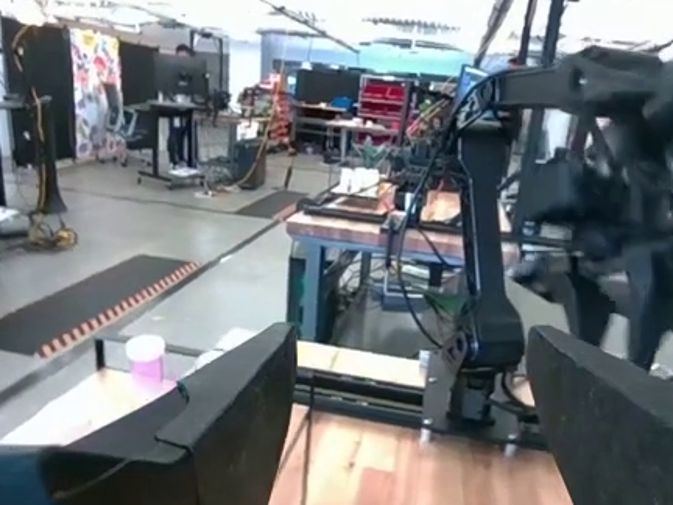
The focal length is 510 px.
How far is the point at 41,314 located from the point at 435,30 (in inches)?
158.21

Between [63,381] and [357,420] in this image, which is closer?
[357,420]

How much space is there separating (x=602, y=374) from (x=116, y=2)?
6.097m

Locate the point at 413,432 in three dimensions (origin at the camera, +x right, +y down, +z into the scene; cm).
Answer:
(10.1, 23.5, 64.8)

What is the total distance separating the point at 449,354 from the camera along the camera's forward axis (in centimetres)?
65.3

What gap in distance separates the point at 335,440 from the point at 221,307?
251.9cm

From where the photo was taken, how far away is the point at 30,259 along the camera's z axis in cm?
359.1

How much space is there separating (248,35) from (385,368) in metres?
5.220

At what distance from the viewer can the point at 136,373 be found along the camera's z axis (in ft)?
1.306

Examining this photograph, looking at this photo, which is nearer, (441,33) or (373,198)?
(373,198)

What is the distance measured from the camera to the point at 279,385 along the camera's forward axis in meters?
0.091

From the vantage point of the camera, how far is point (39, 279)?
10.675 ft

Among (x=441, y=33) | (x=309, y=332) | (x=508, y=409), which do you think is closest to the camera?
(x=508, y=409)

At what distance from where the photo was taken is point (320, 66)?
5338 mm

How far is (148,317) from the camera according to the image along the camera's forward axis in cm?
287.9

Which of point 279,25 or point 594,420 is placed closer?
point 594,420

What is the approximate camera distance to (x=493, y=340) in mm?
602

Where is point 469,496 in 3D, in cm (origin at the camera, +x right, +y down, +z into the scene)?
(14.8, 27.0, 54.1)

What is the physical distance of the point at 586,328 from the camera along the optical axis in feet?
1.862

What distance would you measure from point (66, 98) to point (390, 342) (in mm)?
3694

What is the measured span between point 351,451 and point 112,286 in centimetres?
300.4

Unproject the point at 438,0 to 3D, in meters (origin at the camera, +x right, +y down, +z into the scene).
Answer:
(0.950, -2.326, 4.625)

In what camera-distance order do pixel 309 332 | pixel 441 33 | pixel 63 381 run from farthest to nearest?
pixel 441 33, pixel 63 381, pixel 309 332
